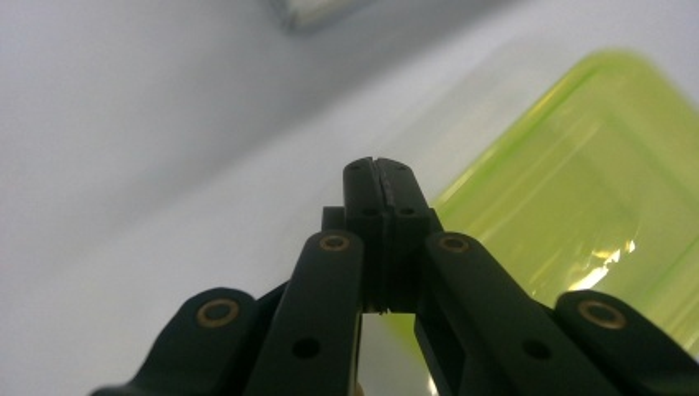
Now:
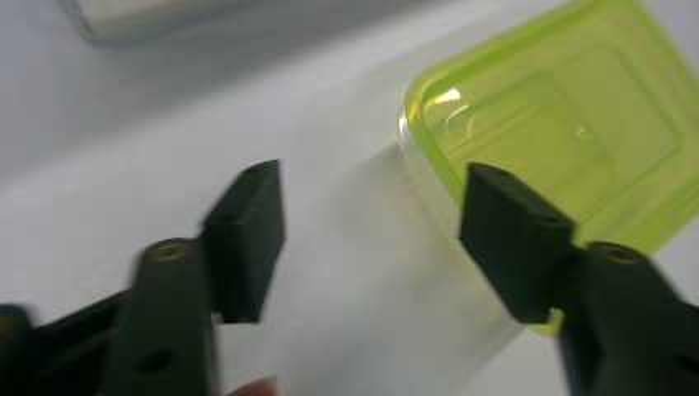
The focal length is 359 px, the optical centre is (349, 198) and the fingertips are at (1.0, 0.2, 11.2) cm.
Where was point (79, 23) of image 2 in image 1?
[283, 17]
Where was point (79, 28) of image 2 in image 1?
[282, 20]
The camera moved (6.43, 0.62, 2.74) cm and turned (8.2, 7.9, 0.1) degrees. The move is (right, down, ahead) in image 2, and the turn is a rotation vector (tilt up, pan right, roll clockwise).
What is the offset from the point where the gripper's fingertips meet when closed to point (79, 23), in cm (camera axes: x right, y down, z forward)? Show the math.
Match in image 1: (283, 17)
Lens distortion: small
Corrected for the turn = (283, 17) rotated by (-8.2, -7.9, -0.1) degrees = (235, 73)
Disparity in x = 235 - 79 = 156 px
Pixels from centre = 235 - 349 = -114 px
Depth = (focal length * move right - pixels from centre * move ahead) / disparity = (359 * 6.43 - (-114) * 2.74) / 156 = (2308.37 - (-312.36)) / 156 = 2620.73 / 156 = 16.8 cm
Right of the camera ~ -12.8 cm
Down from the camera ~ -8.3 cm
Offset = (right, down, depth) - fingertips = (-12.8, -8.3, 16.8) - (1.0, 0.2, 11.2) = (-13.8, -8.5, 5.6) cm
If I closed now, would that point be between the fingertips? no
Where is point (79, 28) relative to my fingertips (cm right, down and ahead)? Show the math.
Match in image 1: (282, 20)
Lens distortion: small
Corrected for the turn = (282, 20) rotated by (-8.2, -7.9, -0.1) degrees = (234, 75)
Disparity in x = 234 - 79 = 155 px
Pixels from centre = 234 - 349 = -115 px
Depth = (focal length * move right - pixels from centre * move ahead) / disparity = (359 * 6.43 - (-115) * 2.74) / 155 = (2308.37 - (-315.1)) / 155 = 2623.47 / 155 = 16.9 cm
Right of the camera = (x - centre x) * depth / focal length = (79 - 349) * 16.9 / 359 = -12.7 cm
Down from the camera = (y - centre y) * depth / focal length = (28 - 198) * 16.9 / 359 = -8.0 cm
Offset = (right, down, depth) - fingertips = (-12.7, -8.0, 16.9) - (1.0, 0.2, 11.2) = (-13.7, -8.2, 5.7) cm
If I closed now, would that point be between the fingertips? no
